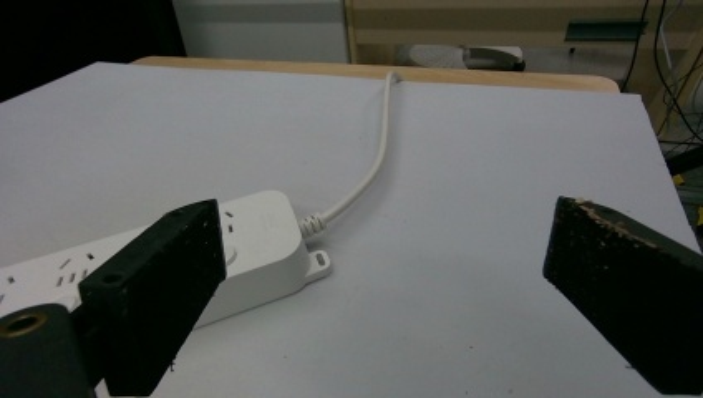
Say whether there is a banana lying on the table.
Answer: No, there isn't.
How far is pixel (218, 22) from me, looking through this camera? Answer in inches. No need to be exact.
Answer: Roughly 57 in.
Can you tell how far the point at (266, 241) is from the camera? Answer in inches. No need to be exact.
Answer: Roughly 8 in.
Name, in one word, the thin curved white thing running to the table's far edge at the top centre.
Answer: Cable
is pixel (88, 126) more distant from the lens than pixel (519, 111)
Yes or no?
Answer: Yes.
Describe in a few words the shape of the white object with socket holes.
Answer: Long rectangular block, rounded corners
